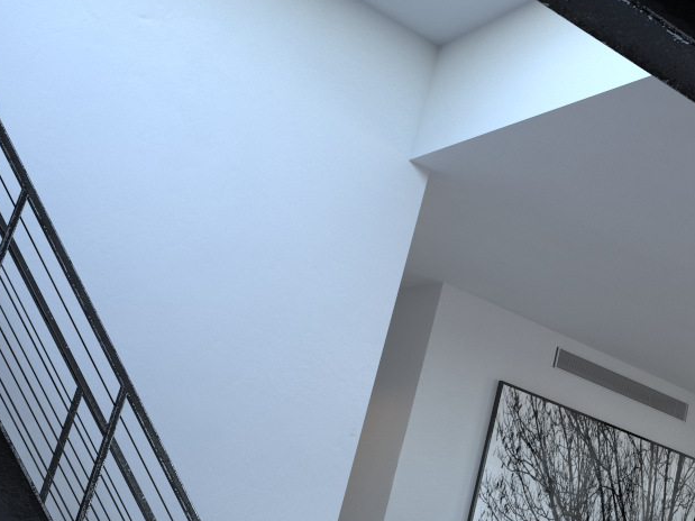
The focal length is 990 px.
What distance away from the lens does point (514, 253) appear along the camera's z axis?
626 cm

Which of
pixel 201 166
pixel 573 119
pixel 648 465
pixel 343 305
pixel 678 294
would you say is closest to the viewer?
pixel 573 119

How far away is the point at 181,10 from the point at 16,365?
5.92ft

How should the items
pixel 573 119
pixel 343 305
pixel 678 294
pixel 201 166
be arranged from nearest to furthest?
pixel 573 119, pixel 201 166, pixel 343 305, pixel 678 294

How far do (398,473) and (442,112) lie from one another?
2.87 metres

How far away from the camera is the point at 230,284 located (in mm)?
4697

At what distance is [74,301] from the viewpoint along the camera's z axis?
4324mm

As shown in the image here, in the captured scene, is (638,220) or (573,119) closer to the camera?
(573,119)

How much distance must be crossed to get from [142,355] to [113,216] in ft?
2.07

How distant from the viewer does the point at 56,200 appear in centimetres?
433

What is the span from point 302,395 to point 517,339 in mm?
3155

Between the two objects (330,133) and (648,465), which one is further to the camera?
(648,465)

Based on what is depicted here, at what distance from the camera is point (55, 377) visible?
13.9 feet

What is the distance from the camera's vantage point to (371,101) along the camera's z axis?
521 centimetres

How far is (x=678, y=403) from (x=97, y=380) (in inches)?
228

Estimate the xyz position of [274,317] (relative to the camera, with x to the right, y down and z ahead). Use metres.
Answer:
(-0.35, 0.27, 4.79)

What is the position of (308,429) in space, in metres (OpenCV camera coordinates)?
(-0.19, 0.82, 4.82)

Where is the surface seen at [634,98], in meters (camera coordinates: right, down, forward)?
(1.17, -0.66, 4.02)

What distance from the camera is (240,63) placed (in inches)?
191

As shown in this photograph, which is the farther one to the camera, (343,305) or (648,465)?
(648,465)

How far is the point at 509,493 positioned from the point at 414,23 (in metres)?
3.72

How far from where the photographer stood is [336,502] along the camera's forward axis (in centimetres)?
485

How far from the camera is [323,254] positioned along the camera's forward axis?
497cm
